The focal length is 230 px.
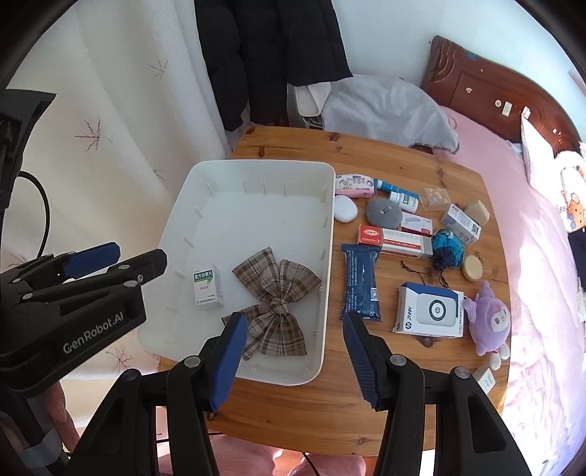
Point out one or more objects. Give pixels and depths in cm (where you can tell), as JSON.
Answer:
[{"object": "plaid bow", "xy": [275, 297], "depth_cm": 33.3}, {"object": "bed", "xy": [542, 256]}, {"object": "wooden table", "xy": [364, 406], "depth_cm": 27.9}, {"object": "purple plush", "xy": [489, 317]}, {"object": "curtain", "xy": [110, 128]}, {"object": "grey pouch", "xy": [383, 212], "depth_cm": 37.5}]

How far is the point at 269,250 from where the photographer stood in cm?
37.2

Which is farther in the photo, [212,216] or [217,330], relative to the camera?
[212,216]

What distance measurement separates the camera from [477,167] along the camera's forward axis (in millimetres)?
627

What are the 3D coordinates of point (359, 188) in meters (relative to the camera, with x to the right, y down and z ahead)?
(0.115, -0.125, 0.401)

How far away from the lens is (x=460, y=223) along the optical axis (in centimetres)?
36.2

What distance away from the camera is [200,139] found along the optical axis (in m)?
0.376

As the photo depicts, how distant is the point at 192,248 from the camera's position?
0.379 meters

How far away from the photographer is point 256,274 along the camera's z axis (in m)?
0.356

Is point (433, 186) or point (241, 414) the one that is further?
point (433, 186)

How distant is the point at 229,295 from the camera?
35.2 centimetres

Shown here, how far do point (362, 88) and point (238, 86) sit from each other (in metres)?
0.490

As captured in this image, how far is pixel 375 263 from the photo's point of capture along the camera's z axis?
1.128 ft

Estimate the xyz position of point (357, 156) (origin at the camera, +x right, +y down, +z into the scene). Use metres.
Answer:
(0.136, -0.229, 0.474)

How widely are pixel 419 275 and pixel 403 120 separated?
25.58 inches

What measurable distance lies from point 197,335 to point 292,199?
293 millimetres

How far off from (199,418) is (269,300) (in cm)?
28.9

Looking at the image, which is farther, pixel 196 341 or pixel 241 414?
pixel 196 341
